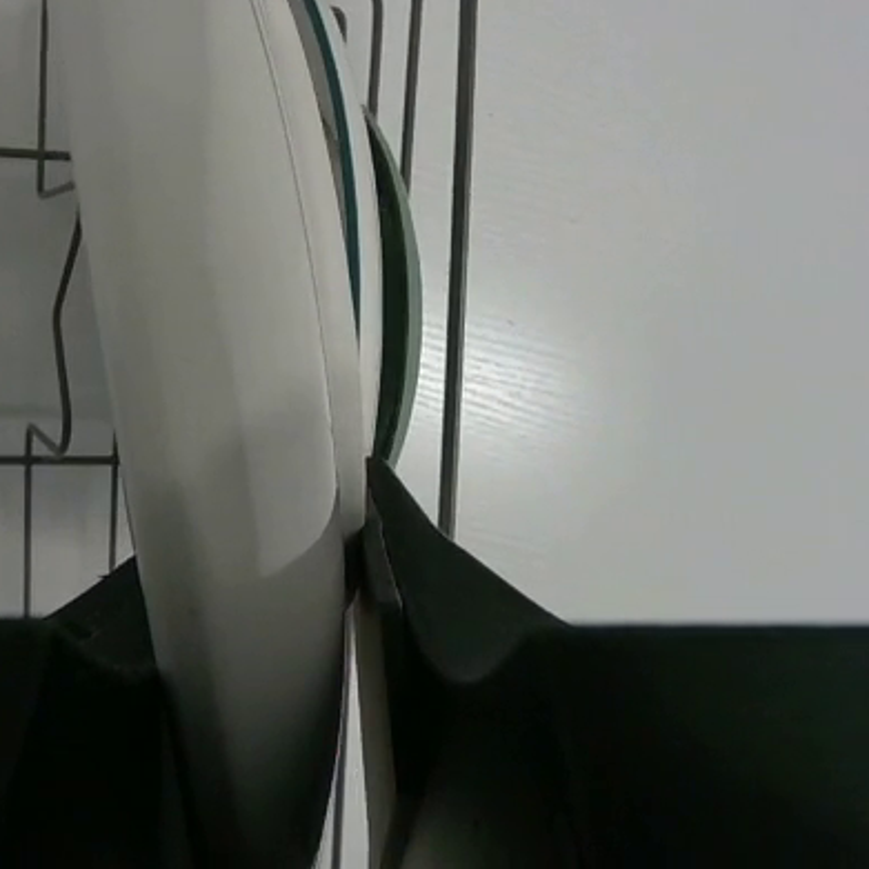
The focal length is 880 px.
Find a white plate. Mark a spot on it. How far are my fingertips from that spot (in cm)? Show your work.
Where the fingertips would meet: pixel (304, 473), depth ~ 14.9 cm
White plate: pixel (183, 136), depth ~ 6.8 cm
Ahead = object depth - fingertip depth = 6.8 - 14.9 = -8.1 cm
Right of the fingertips ~ -0.8 cm
Down from the fingertips ~ -3.8 cm
Straight-line distance = sqrt(ahead**2 + right**2 + down**2) = sqrt((-8.1)**2 + (-0.8)**2 + (-3.8)**2) = 9.0 cm
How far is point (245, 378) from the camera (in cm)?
7.3
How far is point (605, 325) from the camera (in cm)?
37.4
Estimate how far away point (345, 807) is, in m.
0.356
